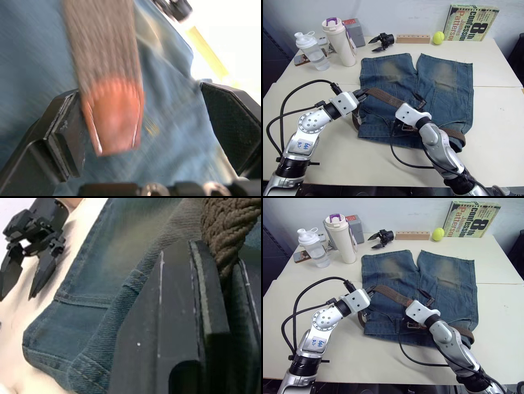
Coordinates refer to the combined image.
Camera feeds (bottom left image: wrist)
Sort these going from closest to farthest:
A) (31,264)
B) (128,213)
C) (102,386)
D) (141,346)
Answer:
(141,346)
(102,386)
(128,213)
(31,264)

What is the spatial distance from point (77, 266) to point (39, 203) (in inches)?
5.71

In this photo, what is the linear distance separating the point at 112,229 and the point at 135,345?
0.333 metres

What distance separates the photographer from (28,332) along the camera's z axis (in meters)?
0.381

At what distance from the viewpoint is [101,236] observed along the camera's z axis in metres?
0.397

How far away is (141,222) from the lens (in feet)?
1.145

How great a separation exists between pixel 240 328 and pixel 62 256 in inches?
16.78

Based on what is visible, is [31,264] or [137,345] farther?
[31,264]

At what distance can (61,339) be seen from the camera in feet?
1.113

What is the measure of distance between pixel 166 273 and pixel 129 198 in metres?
0.330

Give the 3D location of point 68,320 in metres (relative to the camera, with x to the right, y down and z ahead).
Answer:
(-0.056, 0.021, 0.351)

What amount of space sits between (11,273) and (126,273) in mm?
233

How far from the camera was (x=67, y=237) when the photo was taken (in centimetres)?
49.8

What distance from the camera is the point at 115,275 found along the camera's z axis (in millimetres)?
331

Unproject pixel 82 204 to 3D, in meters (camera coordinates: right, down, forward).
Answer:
(-0.069, -0.133, 0.528)

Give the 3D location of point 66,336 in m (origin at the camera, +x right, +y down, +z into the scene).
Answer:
(-0.055, 0.035, 0.336)

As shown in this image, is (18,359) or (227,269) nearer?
(227,269)

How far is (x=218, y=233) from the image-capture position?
0.251ft

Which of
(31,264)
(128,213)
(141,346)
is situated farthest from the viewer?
(31,264)

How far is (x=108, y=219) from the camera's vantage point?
0.400m

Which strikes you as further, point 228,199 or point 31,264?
point 31,264

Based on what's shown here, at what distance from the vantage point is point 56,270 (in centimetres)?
46.6
